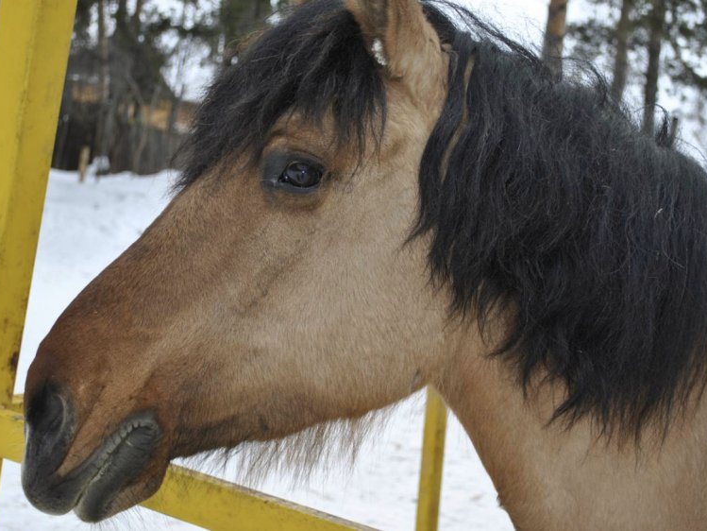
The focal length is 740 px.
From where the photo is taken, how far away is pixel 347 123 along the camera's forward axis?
5.72 ft

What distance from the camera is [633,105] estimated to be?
2.16 meters

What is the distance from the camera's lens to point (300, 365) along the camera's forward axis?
177 centimetres

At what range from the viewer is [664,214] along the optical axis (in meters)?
1.79

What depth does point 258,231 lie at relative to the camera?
5.74 ft

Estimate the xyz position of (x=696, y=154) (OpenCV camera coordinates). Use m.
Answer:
(0.97, -0.31, 2.09)

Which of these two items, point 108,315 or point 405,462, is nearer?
point 108,315

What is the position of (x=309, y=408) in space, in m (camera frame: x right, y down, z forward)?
(-0.11, 0.35, 1.82)

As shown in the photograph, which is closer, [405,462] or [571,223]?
[571,223]

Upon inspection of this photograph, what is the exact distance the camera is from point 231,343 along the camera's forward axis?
5.70 ft

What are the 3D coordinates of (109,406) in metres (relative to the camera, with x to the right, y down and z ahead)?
(-0.54, 0.31, 1.62)

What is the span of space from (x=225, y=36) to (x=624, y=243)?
14.9m

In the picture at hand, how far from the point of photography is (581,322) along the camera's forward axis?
5.72 ft

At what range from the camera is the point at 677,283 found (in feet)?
5.72

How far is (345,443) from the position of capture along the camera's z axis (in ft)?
6.61

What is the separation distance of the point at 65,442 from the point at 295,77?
0.99 metres

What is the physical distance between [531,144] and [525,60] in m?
0.34

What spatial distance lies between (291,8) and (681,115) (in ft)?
39.2

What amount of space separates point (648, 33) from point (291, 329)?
36.6 ft

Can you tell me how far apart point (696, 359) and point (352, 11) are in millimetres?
1160

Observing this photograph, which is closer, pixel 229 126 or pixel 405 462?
pixel 229 126
